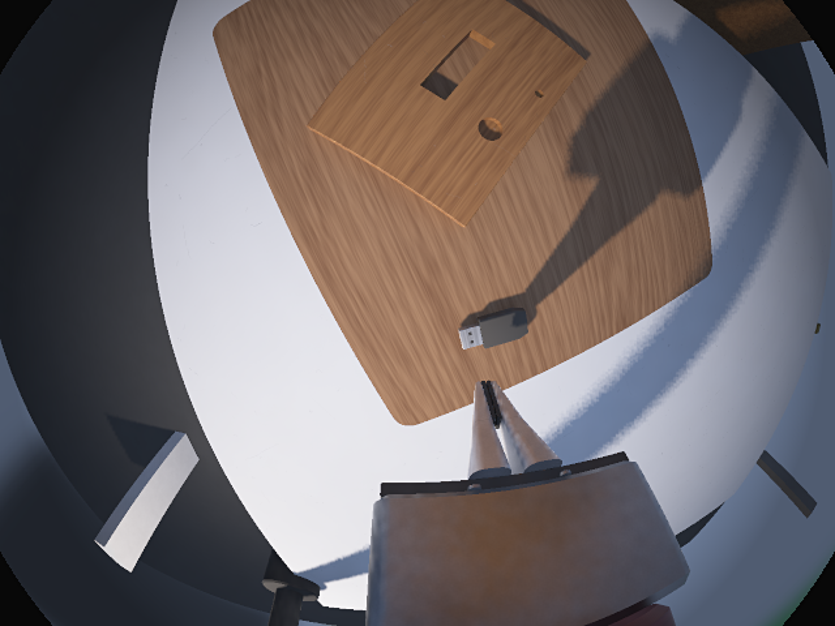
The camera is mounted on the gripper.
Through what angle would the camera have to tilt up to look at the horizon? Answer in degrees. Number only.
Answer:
71
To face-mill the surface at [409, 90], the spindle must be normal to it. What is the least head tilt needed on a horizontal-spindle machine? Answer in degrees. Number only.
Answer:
90
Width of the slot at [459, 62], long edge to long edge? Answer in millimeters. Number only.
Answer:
15
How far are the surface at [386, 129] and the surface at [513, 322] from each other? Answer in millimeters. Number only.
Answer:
122
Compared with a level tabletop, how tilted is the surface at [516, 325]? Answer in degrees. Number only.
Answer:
2
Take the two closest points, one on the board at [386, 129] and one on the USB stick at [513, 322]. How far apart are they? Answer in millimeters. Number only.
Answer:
51
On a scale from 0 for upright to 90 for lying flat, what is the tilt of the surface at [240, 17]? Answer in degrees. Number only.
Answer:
90
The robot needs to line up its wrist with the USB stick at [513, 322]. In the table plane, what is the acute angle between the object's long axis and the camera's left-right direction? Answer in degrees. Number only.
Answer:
15
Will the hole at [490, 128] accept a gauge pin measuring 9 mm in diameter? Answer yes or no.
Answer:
Yes.
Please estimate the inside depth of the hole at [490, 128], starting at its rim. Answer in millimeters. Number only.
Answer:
4
